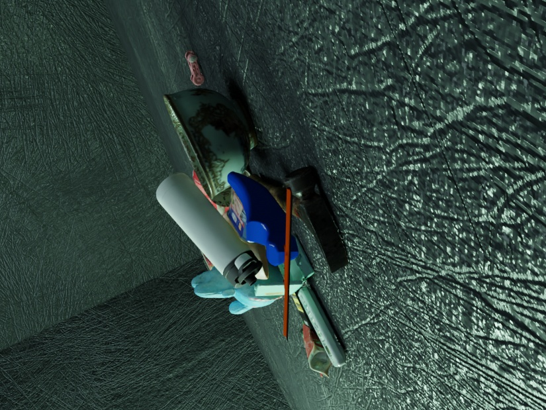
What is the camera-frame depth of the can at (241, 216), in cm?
97.8
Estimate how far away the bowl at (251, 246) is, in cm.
111.2
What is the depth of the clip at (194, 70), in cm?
102.7
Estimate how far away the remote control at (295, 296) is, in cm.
109.9
